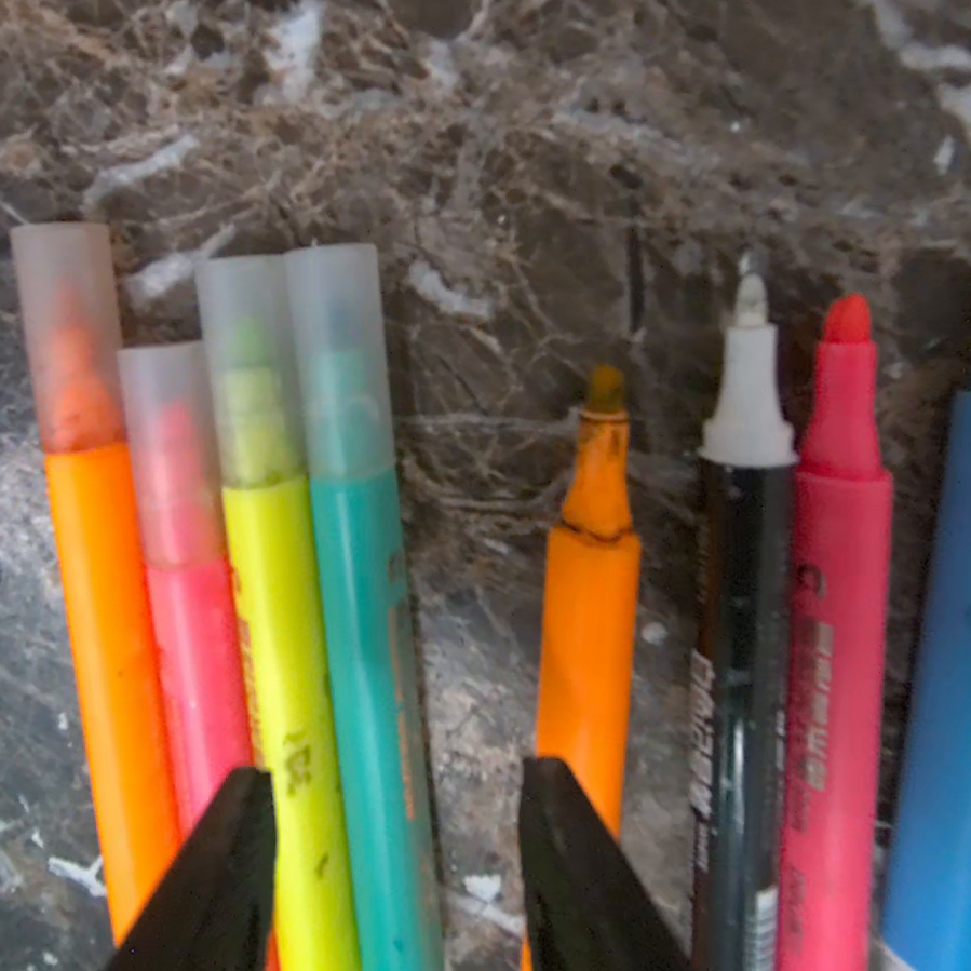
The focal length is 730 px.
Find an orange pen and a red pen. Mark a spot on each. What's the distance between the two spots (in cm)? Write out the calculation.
Orange pen: pixel (64, 252), depth ≈ 12.0 cm
Red pen: pixel (841, 482), depth ≈ 11.2 cm
Offset in the image plane ≈ 12.8 cm
Depth offset = 12.0 - 11.2 = 0.8 cm
Total distance = √(offset in the image plane² + depth offset²) = √(12.8² + 0.8²) = 12.8 cm
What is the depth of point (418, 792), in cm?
12.9
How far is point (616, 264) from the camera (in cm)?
12.3
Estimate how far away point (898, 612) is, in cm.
12.7
